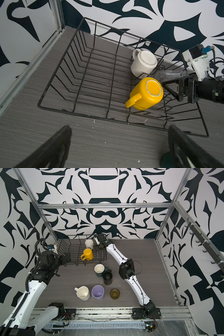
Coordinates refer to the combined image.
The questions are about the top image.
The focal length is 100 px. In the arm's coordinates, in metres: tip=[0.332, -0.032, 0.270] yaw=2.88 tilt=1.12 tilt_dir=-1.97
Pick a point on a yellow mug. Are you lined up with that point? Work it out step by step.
Yellow mug: pixel (148, 93)
Spot straight below the gripper: (93, 145)
Gap right in the image ~ 0.126 m
Gap up in the image ~ 0.110 m
Image right, in the arm's axes = (cos(yaw), sin(yaw)) = (cos(2.88), sin(2.88)) = (-0.966, 0.259)
Image up, in the arm's axes = (-sin(yaw), cos(yaw)) = (-0.259, -0.966)
Move = gap right * image right + gap up * image up = 0.126 * (-0.966, 0.259) + 0.110 * (-0.259, -0.966) = (-0.150, -0.074) m
New position = tip + move = (0.332, -0.032) + (-0.150, -0.074) = (0.182, -0.106) m
Length of the move = sqrt((-0.150)**2 + (-0.074)**2) = 0.167 m
Lined up (within 0.02 m)? 0.167 >= 0.02, so no
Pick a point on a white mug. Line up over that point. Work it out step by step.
White mug: pixel (143, 65)
Spot straight below the gripper: (93, 145)
Gap right in the image ~ 0.140 m
Gap up in the image ~ 0.226 m
Image right, in the arm's axes = (cos(yaw), sin(yaw)) = (cos(2.88), sin(2.88)) = (-0.966, 0.259)
Image up, in the arm's axes = (-sin(yaw), cos(yaw)) = (-0.259, -0.966)
Move = gap right * image right + gap up * image up = 0.140 * (-0.966, 0.259) + 0.226 * (-0.259, -0.966) = (-0.194, -0.182) m
New position = tip + move = (0.332, -0.032) + (-0.194, -0.182) = (0.138, -0.214) m
Length of the move = sqrt((-0.194)**2 + (-0.182)**2) = 0.266 m
Lined up before the move (within 0.02 m)? 0.266 >= 0.02, so no
